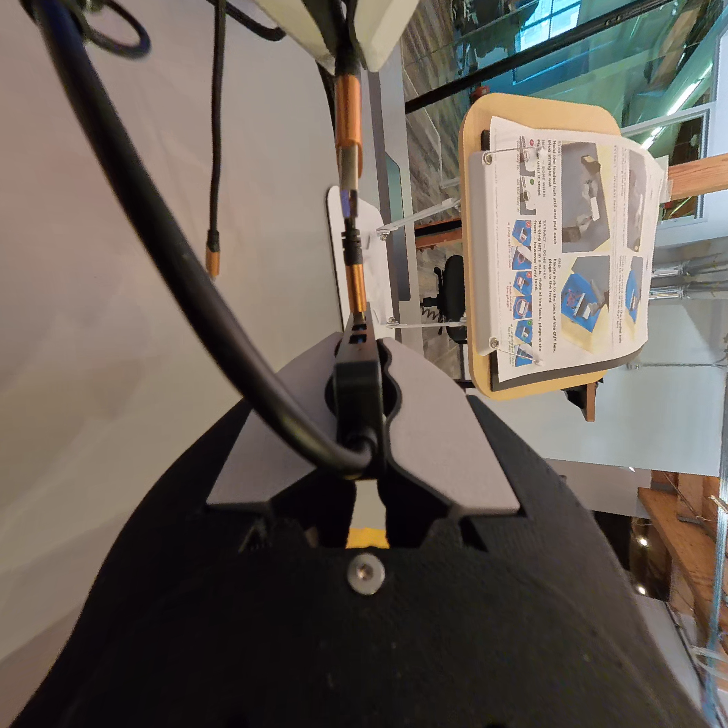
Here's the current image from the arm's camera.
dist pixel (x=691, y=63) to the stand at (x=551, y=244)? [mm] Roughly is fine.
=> Around 5081 millimeters, point to point.
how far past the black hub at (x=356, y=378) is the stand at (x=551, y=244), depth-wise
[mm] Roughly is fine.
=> 300 millimeters farther.
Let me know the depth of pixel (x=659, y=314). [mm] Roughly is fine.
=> 3603 millimeters or so.
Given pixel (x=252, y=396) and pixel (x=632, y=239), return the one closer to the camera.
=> Looks like pixel (x=252, y=396).
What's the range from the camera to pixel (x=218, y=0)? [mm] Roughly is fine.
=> Looks like 192 millimeters.
